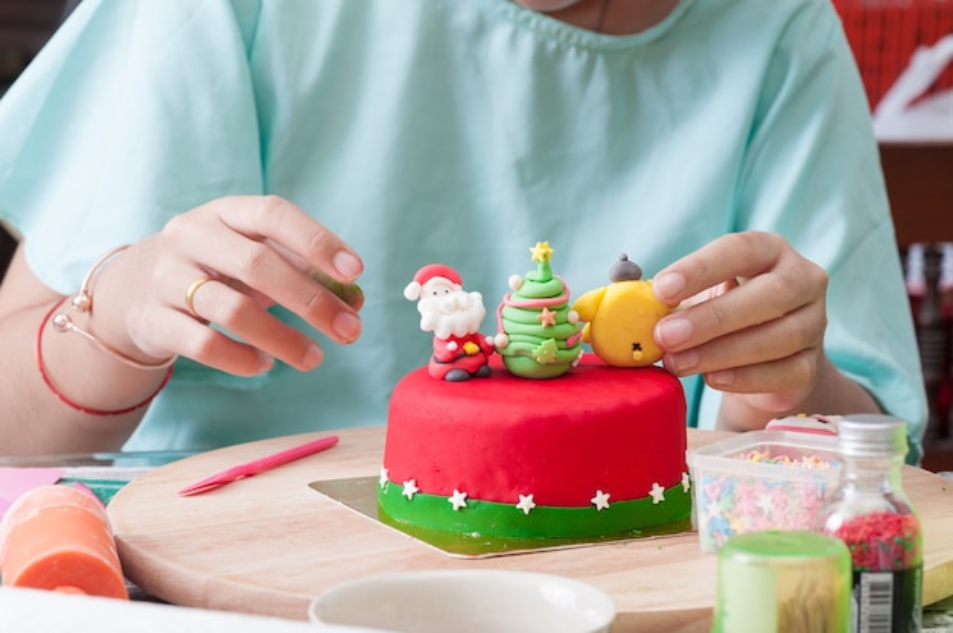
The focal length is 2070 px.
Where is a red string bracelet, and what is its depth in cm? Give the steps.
Location: (64, 397)
Endpoints: (35, 349), (139, 408)
Size in the image = √((139 − 35)² + (408 − 349)²) = 120 px
Real size ≈ 5.8 cm
Distance = focal length × real size / size in the image = 2070 × 5.8 / 120 = 100.0 cm
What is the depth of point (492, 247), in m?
1.116
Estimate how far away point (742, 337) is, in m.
0.898
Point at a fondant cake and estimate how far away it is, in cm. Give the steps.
Location: (530, 425)
Endpoints: (396, 388), (685, 467)
Size in the image = √((685 − 396)² + (467 − 388)²) = 300 px
Real size ≈ 12.1 cm
Distance = focal length × real size / size in the image = 2070 × 12.1 / 300 = 83.5 cm
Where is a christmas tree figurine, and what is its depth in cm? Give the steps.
Location: (538, 323)
Endpoints: (538, 242), (538, 378)
Size in the image = 378 − 242 = 136 px
Real size ≈ 5.6 cm
Distance = focal length × real size / size in the image = 2070 × 5.6 / 136 = 85.2 cm
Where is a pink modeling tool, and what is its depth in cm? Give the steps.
Location: (259, 466)
Endpoints: (180, 493), (337, 438)
Size in the image = √((337 − 180)² + (493 − 438)²) = 166 px
Real size ≈ 7.3 cm
Distance = focal length × real size / size in the image = 2070 × 7.3 / 166 = 91.0 cm
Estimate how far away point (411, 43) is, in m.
1.094
